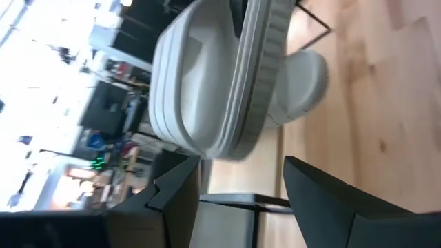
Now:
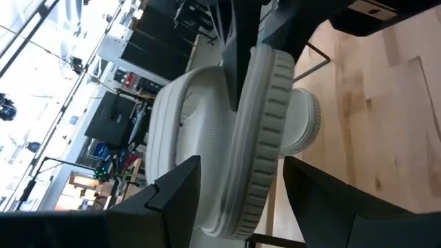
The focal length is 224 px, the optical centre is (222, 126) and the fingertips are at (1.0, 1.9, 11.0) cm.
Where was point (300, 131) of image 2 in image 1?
[306, 92]
